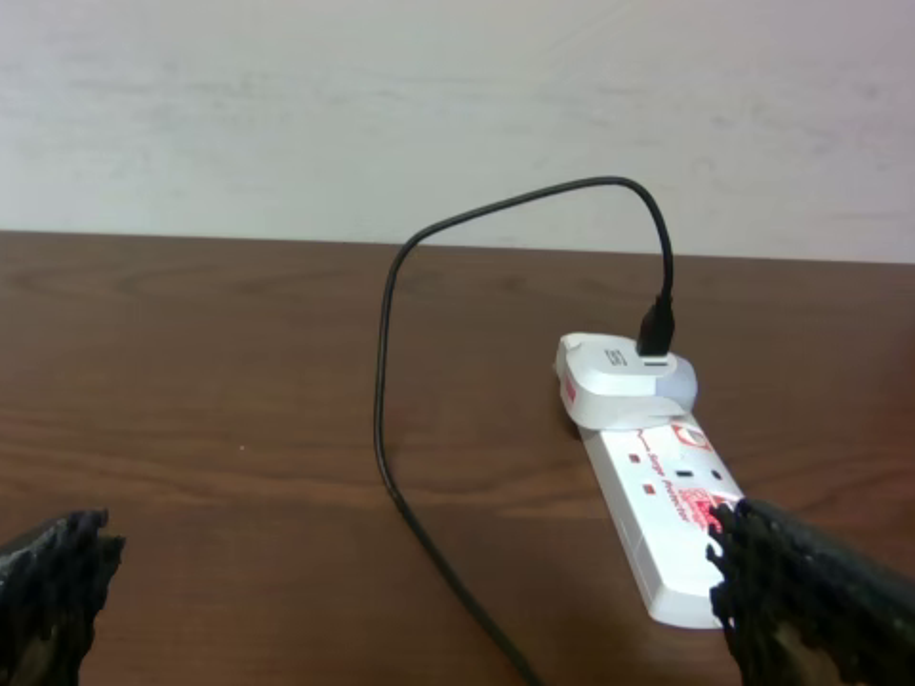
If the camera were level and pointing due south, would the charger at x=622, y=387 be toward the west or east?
West.
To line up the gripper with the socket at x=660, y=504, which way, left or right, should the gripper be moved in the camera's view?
Right.
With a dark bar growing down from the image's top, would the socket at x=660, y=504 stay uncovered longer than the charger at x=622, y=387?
Yes.
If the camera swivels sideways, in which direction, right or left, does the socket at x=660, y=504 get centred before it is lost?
Right.
